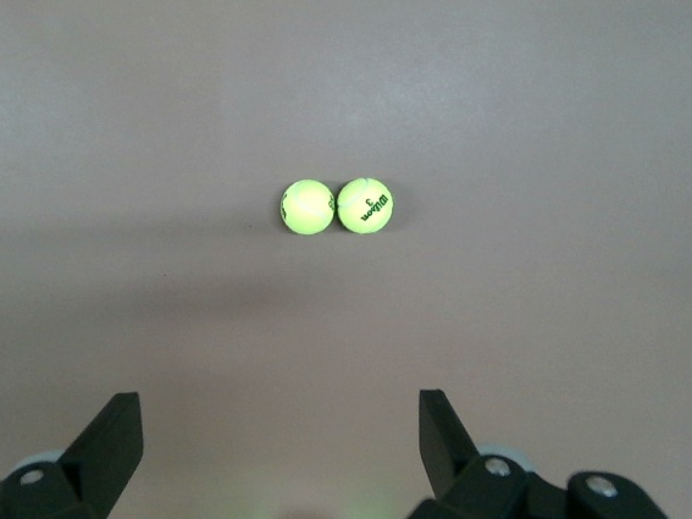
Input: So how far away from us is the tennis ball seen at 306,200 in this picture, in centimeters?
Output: 56.3 centimeters
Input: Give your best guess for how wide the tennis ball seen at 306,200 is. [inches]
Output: 2.6 inches
